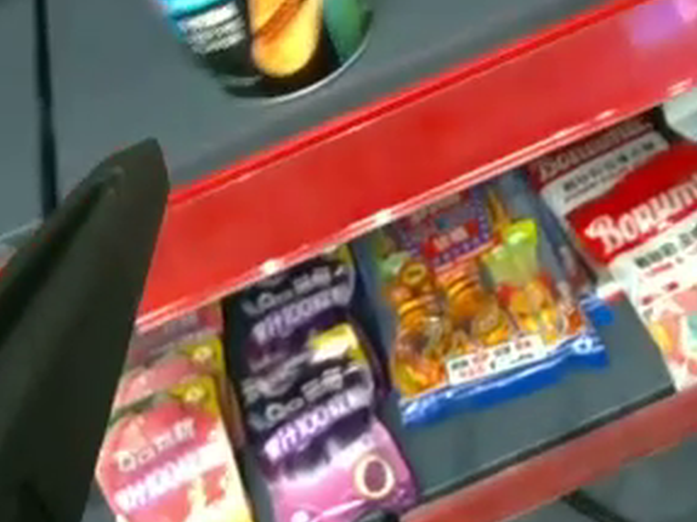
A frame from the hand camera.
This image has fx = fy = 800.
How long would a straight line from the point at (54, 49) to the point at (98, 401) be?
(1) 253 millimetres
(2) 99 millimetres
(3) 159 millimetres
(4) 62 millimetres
(1)
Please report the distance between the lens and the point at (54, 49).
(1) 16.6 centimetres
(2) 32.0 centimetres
(2)
